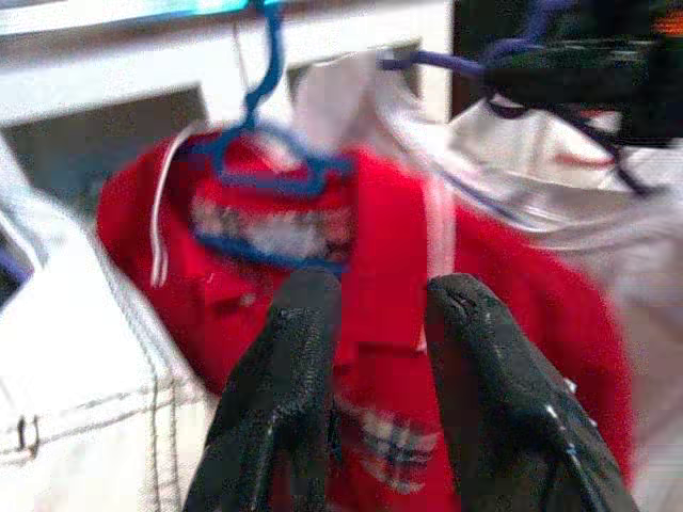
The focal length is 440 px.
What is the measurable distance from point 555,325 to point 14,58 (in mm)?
575

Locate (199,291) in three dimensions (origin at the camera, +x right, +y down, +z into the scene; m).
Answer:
(-0.087, 0.022, 0.256)

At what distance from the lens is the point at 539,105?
0.214 meters

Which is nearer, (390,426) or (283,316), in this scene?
(283,316)

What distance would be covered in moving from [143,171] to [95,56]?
343 millimetres

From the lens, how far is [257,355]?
6.8cm

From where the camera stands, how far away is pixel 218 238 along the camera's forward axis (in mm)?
263

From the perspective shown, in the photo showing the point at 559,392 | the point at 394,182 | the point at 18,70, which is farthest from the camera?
the point at 18,70

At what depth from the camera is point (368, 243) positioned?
0.210 m

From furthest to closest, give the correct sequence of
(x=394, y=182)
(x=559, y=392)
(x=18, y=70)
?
(x=18, y=70) → (x=394, y=182) → (x=559, y=392)

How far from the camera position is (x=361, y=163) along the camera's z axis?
0.676 feet

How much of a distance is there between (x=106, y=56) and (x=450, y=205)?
49.2 centimetres

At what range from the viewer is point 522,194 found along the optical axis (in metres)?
0.283

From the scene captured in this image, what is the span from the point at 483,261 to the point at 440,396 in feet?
0.415

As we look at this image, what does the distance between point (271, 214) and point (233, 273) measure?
46 millimetres

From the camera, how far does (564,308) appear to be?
0.197m

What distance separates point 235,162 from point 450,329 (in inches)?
8.15

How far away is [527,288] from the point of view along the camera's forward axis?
0.650 feet

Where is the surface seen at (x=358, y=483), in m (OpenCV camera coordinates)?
(0.008, 0.164, 0.307)

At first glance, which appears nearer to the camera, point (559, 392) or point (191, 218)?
point (559, 392)

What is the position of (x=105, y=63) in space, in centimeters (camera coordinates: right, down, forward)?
(-28.3, -22.4, 50.2)

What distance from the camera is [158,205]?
0.259 meters

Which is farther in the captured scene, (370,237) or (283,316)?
(370,237)
